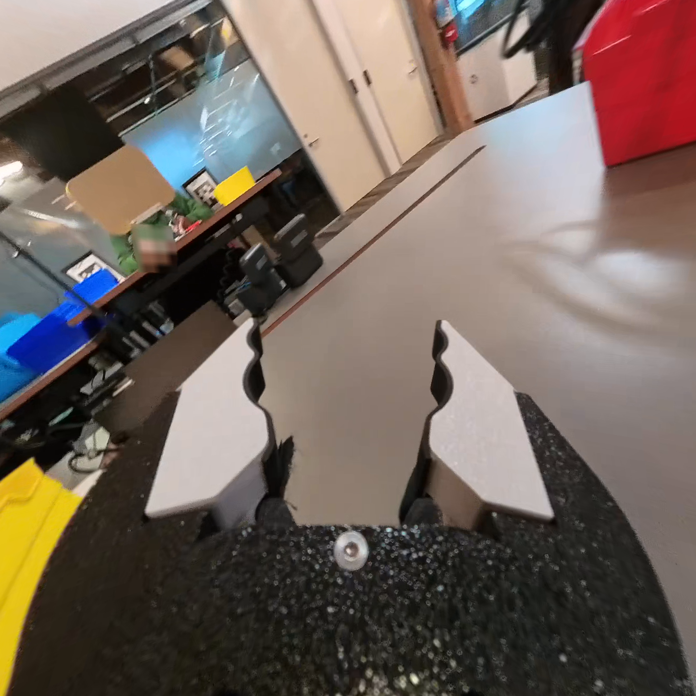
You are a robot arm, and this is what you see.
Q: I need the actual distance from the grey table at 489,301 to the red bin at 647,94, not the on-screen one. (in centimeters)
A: approx. 19.6cm
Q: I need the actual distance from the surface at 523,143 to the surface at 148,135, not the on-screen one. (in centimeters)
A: approx. 379.9cm
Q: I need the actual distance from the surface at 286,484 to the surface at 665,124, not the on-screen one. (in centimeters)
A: approx. 40.2cm
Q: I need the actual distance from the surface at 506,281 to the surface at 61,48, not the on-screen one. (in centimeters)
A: approx. 414.4cm
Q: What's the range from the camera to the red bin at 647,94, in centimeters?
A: approx. 22.3cm
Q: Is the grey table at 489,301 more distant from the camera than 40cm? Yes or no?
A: no
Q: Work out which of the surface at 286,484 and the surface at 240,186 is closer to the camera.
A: the surface at 286,484
